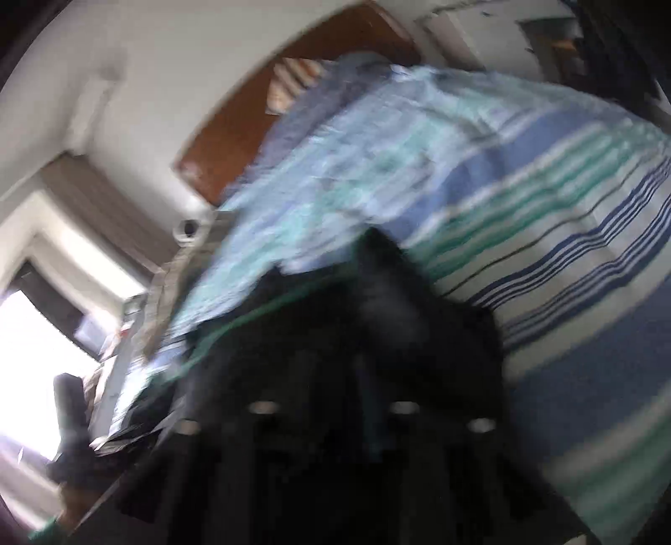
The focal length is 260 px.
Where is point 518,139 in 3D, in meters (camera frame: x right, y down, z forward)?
(0.156, -0.127, 0.149)

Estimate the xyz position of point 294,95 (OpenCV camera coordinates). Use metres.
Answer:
(-0.219, -1.049, 1.093)

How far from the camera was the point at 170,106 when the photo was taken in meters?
1.177

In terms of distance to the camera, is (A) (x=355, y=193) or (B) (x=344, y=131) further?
(B) (x=344, y=131)

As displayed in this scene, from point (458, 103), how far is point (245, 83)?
146.5cm

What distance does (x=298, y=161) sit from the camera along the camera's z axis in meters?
0.796

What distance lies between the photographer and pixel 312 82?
1028 millimetres

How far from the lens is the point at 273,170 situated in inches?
41.91

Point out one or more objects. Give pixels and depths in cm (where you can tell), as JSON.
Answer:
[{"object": "wooden headboard", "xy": [252, 126], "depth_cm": 129.7}, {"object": "bright window", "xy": [38, 336]}]

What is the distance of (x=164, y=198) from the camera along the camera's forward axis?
175.6 centimetres

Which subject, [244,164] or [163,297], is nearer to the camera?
[163,297]

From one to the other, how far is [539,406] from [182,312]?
717mm

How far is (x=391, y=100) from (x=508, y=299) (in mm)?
679

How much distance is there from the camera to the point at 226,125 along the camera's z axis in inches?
50.86

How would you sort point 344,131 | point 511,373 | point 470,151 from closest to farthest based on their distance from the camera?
point 511,373 → point 470,151 → point 344,131

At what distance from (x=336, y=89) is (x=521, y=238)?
3.883 feet

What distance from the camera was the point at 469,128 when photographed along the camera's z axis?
20.6cm

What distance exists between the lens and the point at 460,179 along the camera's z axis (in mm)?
191
